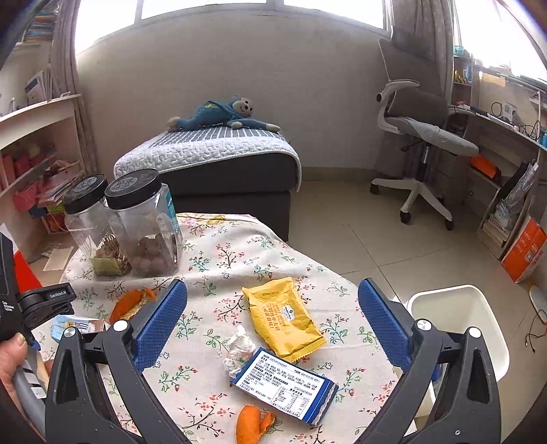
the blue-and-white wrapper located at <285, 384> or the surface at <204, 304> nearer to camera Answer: blue-and-white wrapper located at <285, 384>
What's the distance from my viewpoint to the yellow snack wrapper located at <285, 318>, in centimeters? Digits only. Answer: 25.2
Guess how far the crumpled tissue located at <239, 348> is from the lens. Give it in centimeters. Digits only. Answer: 19.6
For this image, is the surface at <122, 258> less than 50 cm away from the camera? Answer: Yes.
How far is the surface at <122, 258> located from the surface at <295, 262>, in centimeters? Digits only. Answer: 31.6
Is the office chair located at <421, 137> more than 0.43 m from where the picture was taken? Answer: Yes.
